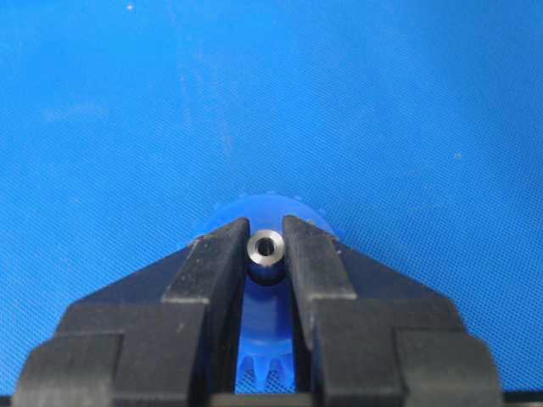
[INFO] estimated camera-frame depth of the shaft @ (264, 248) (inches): 6
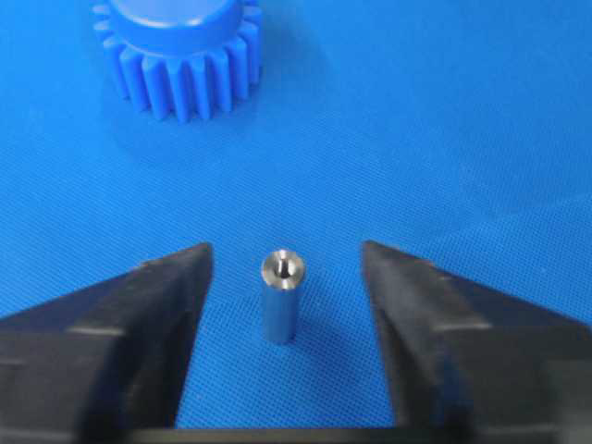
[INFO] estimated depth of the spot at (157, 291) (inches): 4
